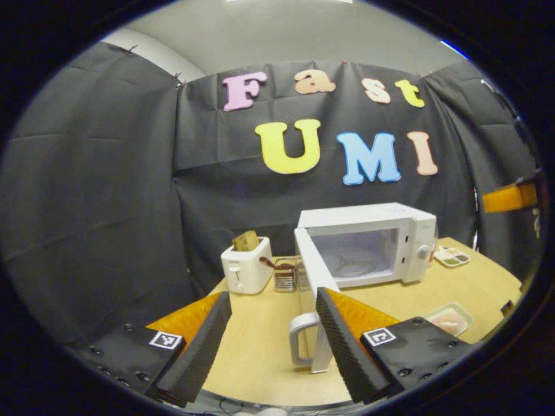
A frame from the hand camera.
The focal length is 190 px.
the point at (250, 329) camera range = 40.2 centimeters
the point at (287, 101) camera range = 91.8 centimeters
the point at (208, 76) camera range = 94.6 centimeters
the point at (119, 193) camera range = 58.8 centimeters
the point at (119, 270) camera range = 54.0 centimeters
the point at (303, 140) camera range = 91.0 centimeters
